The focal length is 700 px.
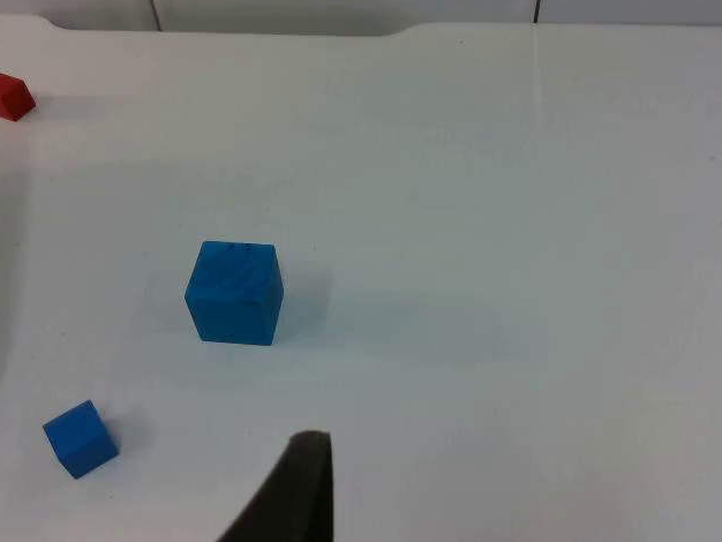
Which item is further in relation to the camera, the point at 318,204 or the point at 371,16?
the point at 371,16

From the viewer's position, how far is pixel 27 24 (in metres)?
0.764

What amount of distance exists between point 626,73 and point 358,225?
309mm

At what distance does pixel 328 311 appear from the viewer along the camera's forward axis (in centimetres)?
48.8

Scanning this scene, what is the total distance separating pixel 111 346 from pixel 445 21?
47.7 centimetres

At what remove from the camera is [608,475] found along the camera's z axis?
1.312 feet

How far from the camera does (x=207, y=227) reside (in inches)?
21.59

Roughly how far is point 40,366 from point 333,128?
309mm

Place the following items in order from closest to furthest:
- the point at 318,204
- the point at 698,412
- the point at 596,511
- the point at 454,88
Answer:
1. the point at 596,511
2. the point at 698,412
3. the point at 318,204
4. the point at 454,88

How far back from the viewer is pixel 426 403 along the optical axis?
0.437 metres

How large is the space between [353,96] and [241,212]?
17.4 centimetres

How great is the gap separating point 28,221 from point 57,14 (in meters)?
0.329

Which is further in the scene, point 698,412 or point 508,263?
point 508,263

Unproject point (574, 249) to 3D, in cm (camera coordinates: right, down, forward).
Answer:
(15.6, -1.6, 51.6)

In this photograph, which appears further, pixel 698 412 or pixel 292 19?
pixel 292 19

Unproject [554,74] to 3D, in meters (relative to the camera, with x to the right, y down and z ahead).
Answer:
(0.179, -0.182, 0.662)

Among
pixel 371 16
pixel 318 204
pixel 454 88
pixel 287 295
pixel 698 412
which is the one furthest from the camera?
pixel 371 16

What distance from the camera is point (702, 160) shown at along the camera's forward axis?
0.573m

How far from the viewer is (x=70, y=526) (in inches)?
15.54

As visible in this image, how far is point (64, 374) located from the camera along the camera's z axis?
0.463 meters

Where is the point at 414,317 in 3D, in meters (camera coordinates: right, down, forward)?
(0.037, 0.032, 0.481)

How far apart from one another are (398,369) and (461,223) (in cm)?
14.3

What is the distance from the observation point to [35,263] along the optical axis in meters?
0.531
